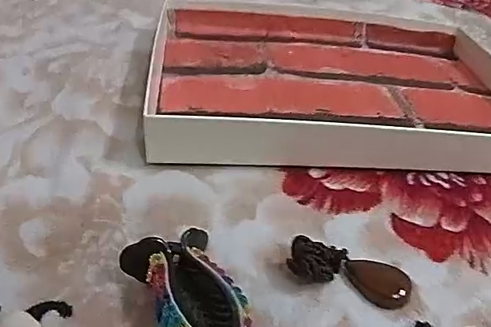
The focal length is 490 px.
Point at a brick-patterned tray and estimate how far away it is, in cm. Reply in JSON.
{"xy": [244, 83], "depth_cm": 39.8}
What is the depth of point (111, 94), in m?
0.371
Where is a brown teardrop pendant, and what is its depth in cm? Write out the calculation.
Location: (381, 283)
Endpoints: (344, 275), (411, 293)
Apparent size = sqrt((411 - 344)**2 + (293 - 275)**2) = 69 px
Physical size ~ 3.7 cm
Depth = focal length * physical size / apparent size = 490 * 3.7 / 69 = 26.3 cm
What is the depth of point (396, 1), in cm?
63.6
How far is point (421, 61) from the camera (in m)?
0.485
